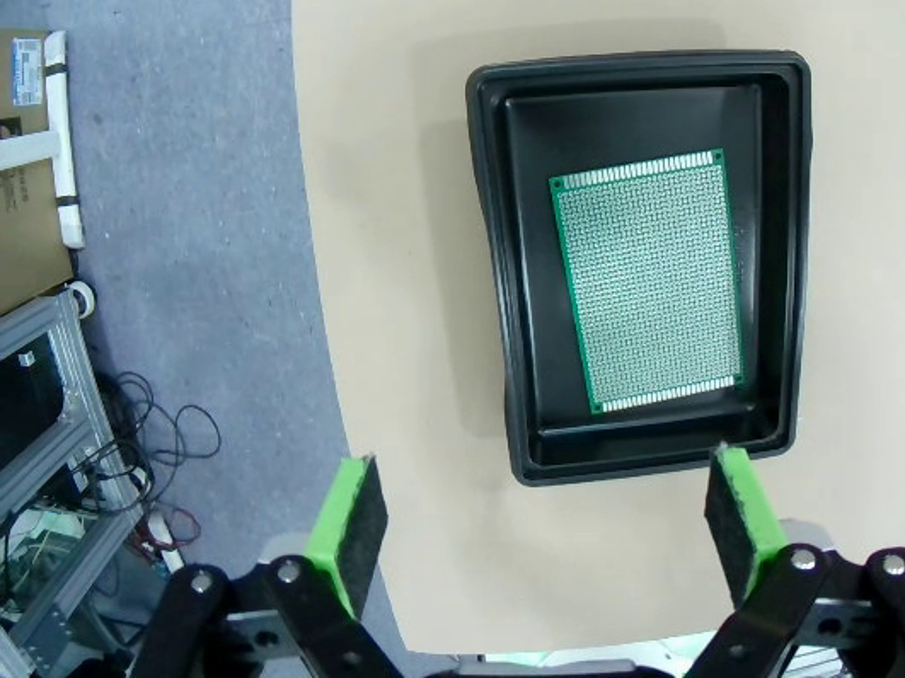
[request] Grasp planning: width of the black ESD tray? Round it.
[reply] Close to 13 cm.
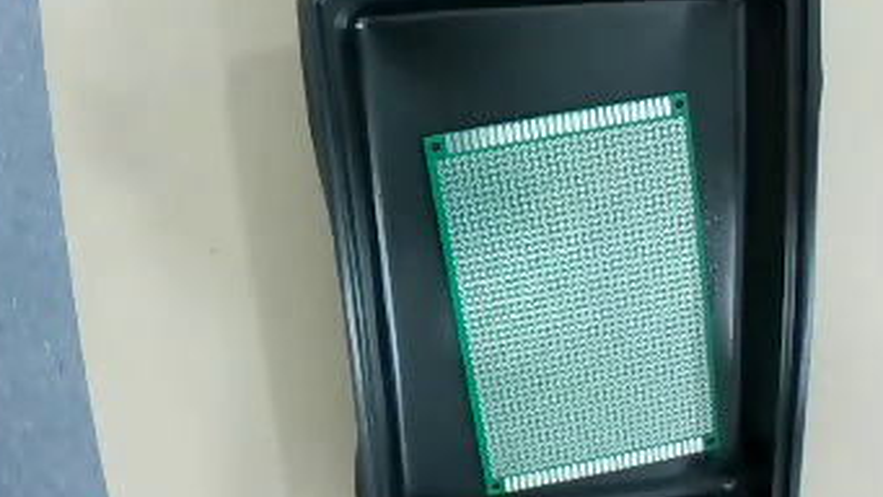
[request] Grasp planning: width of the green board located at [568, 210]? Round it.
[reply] Close to 8 cm.
